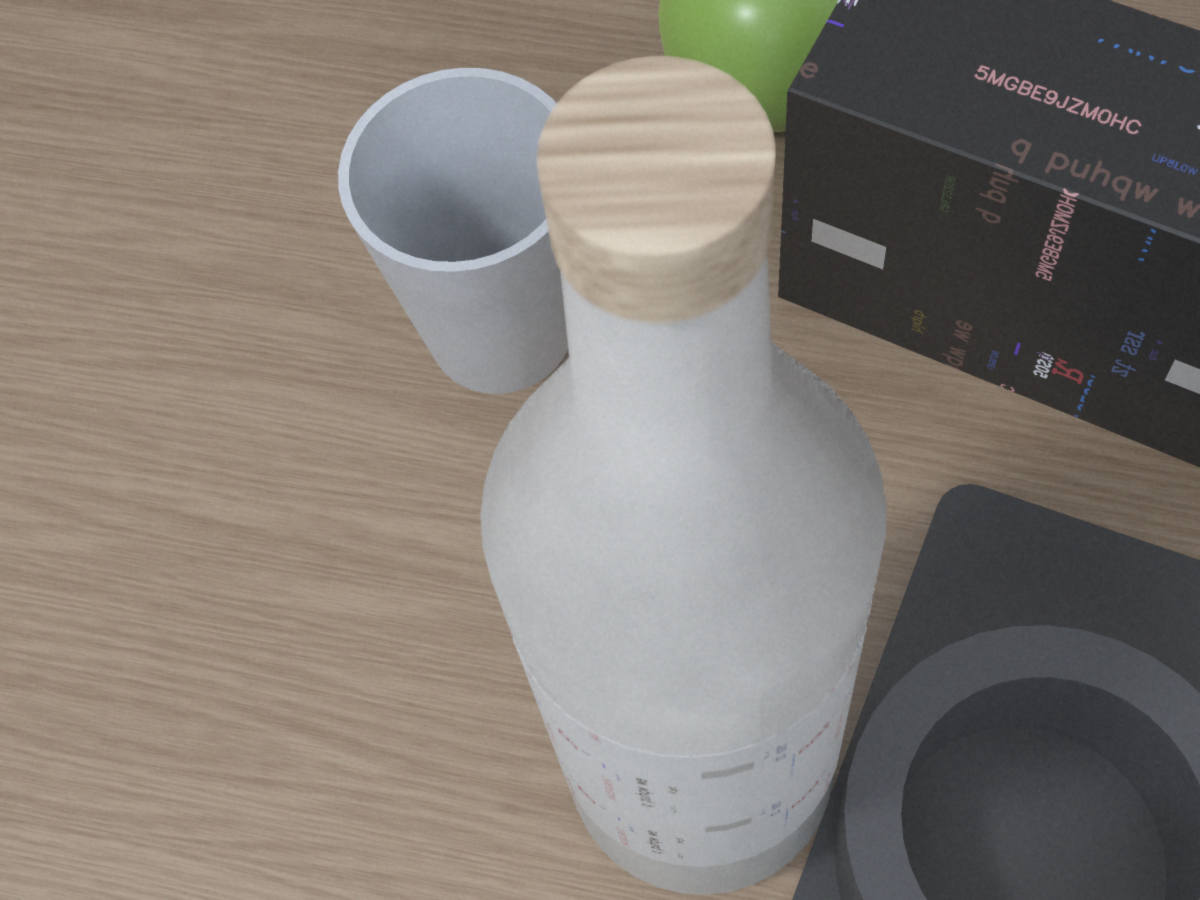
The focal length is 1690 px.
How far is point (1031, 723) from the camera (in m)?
0.48
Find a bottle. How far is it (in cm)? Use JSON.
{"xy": [681, 495], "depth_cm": 26.6}
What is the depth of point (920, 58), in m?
0.45
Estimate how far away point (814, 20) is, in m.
0.52
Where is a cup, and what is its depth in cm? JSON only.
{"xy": [462, 204], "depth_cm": 52.6}
